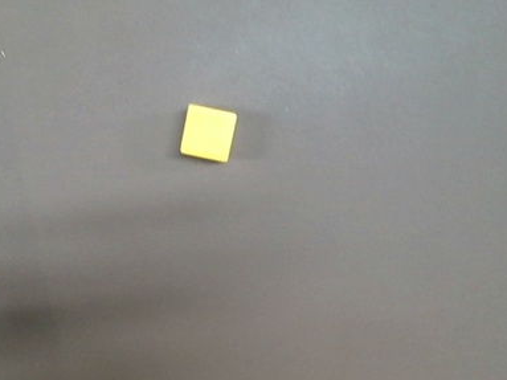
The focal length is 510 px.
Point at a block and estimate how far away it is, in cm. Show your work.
Position in the image: (211, 126)
Edges: (184, 128), (232, 138)
Size in pixels = sqrt((232 - 184)^2 + (138 - 128)^2) = 49 px
Physical size: about 5.0 cm
Depth = focal length * physical size / size in pixels = 510 * 5.0 / 49 = 52.0 cm
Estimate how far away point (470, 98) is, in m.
0.550
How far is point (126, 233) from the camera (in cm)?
60.9
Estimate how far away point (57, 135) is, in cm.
58.1
